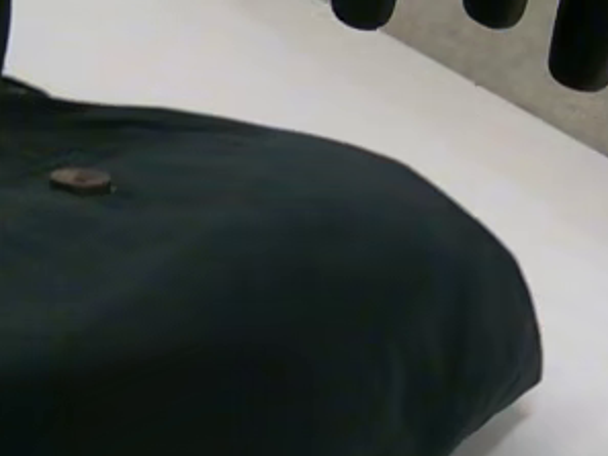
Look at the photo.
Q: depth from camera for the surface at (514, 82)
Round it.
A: 0.71 metres
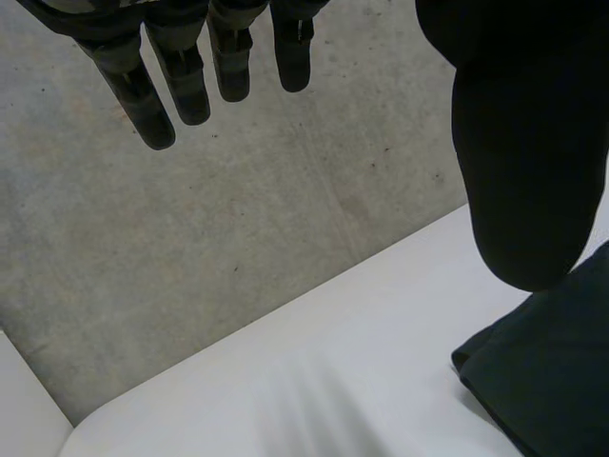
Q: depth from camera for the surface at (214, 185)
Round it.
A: 0.63 metres
